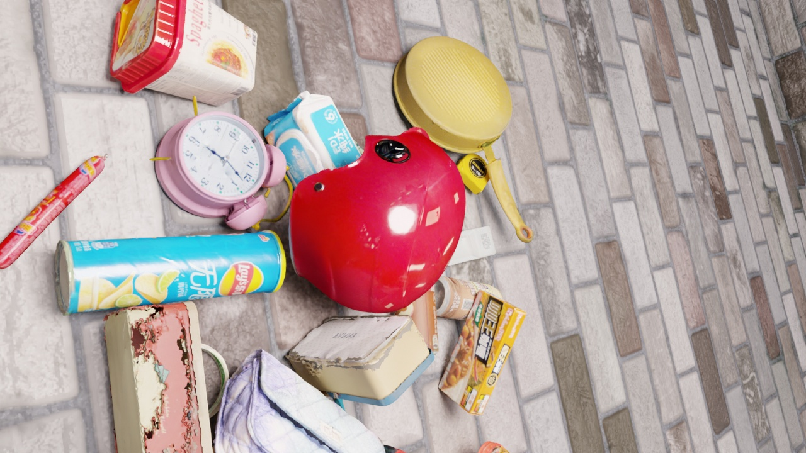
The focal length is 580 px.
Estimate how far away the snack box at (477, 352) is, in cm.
78.8
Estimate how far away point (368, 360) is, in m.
0.608
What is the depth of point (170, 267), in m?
0.554
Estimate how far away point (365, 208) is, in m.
0.596
